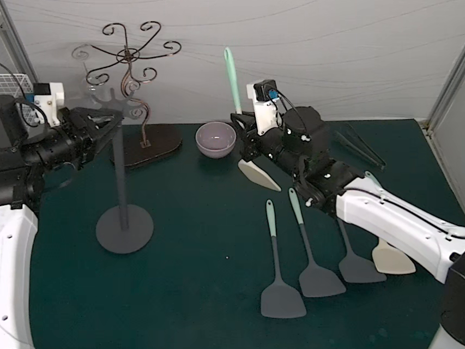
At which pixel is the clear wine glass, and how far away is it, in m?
(81, 52), 0.937 m
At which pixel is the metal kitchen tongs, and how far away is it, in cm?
(381, 163), 114.3 cm
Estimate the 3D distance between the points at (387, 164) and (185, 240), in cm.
60.4
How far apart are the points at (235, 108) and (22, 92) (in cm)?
36.6
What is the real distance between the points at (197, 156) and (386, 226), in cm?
68.8
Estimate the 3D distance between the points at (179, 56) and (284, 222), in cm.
48.1
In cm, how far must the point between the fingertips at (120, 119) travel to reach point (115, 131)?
2.2
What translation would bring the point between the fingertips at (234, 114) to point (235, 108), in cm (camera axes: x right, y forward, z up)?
0.3, -2.2, 1.0
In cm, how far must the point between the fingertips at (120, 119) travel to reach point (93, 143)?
9.0
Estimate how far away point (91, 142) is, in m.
0.614
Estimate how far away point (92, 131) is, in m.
0.617
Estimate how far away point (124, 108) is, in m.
0.699
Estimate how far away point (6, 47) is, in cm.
101.4
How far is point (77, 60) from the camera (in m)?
0.929
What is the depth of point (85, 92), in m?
1.011
